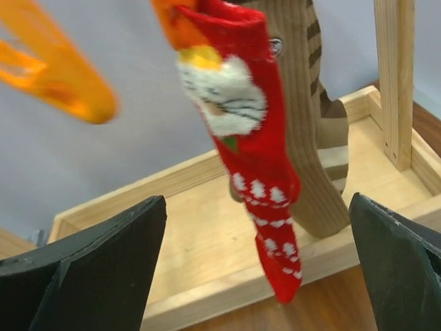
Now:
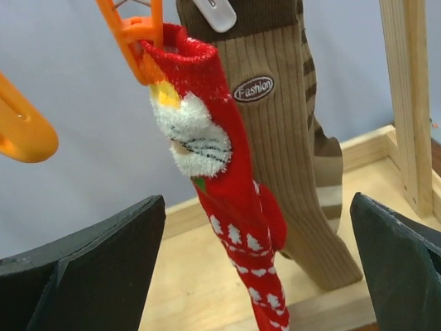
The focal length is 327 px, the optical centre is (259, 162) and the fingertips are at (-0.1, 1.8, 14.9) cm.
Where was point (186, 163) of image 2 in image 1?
[219, 123]
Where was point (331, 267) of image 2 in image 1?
[327, 216]
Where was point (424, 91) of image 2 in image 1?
[409, 55]
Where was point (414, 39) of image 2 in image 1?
[404, 5]
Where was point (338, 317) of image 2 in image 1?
[329, 261]
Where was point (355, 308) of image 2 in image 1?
[344, 252]
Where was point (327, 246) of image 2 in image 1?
[324, 195]
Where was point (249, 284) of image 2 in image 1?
[266, 235]
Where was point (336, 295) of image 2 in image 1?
[329, 241]
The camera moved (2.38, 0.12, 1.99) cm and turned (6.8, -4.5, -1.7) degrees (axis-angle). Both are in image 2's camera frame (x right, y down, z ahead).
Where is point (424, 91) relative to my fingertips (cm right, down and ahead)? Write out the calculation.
Same point in image 1: (409, 55)
Lens distortion: small
Without the rotation = (409, 55) rotated by (-6.8, 4.5, 1.7) degrees = (439, 98)
Shift in x = 439 - 424 = 15 px
Pixels from centre = 439 - 259 = 180 px
Depth = (focal length * move right - pixels from centre * move ahead) / shift = (327 * 2.38 - 180 * 1.99) / 15 = (778.26 - 358.2) / 15 = 420.06 / 15 = 28.0 cm
Right of the camera = (x - centre x) * depth / focal length = (424 - 259) * 28.0 / 327 = 14.1 cm
Down from the camera = (y - centre y) * depth / focal length = (91 - 162) * 28.0 / 327 = -6.1 cm
Offset = (right, down, depth) - fingertips = (14.1, -6.1, 28.0) - (-0.1, 1.8, 14.9) = (14.2, -7.9, 13.1) cm
Would closing now pinch that exact spot? no
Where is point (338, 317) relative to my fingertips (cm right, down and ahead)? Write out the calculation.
Same point in image 1: (329, 261)
Lens distortion: small, but the shift is too small to rely on once the turn is undone
Depth: about 32.0 cm
Right of the camera = (x - centre x) * depth / focal length = (338 - 259) * 32.0 / 327 = 7.7 cm
Down from the camera = (y - centre y) * depth / focal length = (317 - 162) * 32.0 / 327 = 15.2 cm
Offset = (right, down, depth) - fingertips = (7.7, 15.2, 32.0) - (-0.1, 1.8, 14.9) = (7.8, 13.4, 17.1) cm
Would closing now pinch that exact spot? no
